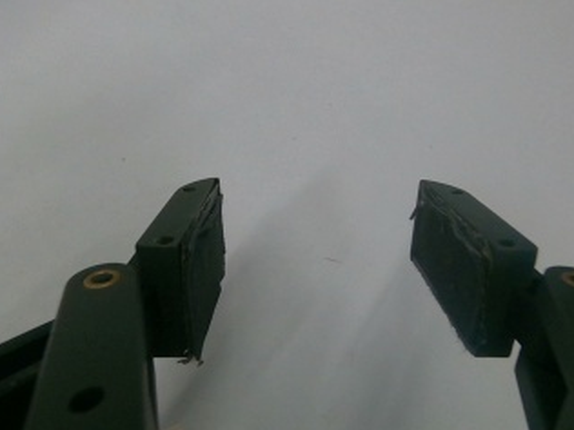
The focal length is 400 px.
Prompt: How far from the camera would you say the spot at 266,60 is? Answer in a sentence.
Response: The z-distance from the camera to the spot at 266,60 is 16.7 cm.

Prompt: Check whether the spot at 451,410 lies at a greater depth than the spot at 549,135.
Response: No

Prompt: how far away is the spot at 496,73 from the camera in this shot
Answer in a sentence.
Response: From the viewpoint of this photo, the spot at 496,73 is 18.2 cm away.

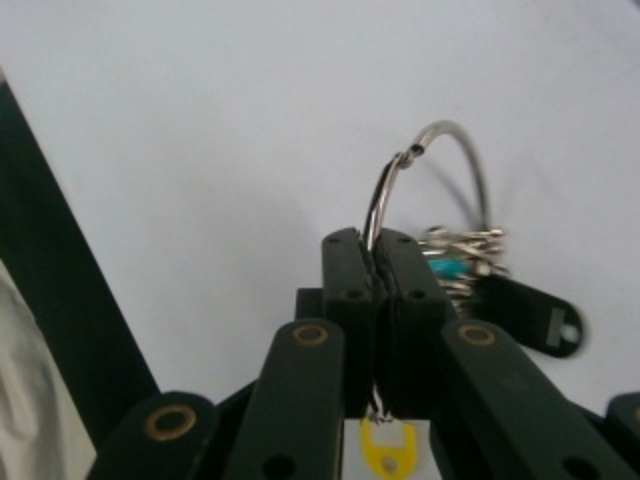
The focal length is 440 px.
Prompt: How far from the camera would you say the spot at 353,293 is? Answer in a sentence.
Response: The z-distance from the camera to the spot at 353,293 is 8.3 cm.

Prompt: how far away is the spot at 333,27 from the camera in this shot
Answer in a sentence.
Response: From the viewpoint of this photo, the spot at 333,27 is 19.3 cm away.

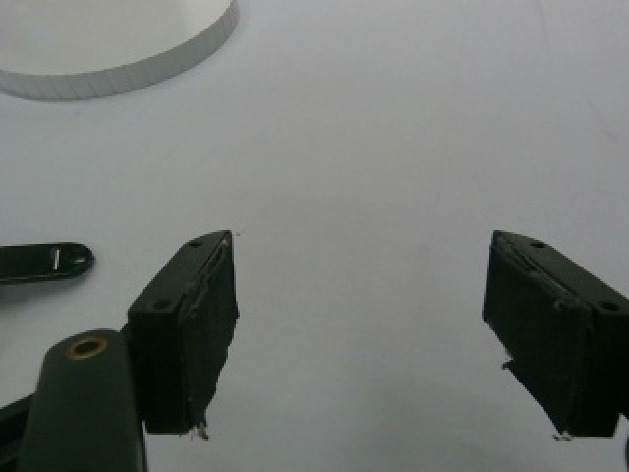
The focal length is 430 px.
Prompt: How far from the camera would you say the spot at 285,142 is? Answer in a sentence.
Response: The z-distance from the camera to the spot at 285,142 is 21.3 cm.

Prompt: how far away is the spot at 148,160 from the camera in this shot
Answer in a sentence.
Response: From the viewpoint of this photo, the spot at 148,160 is 20.9 cm away.

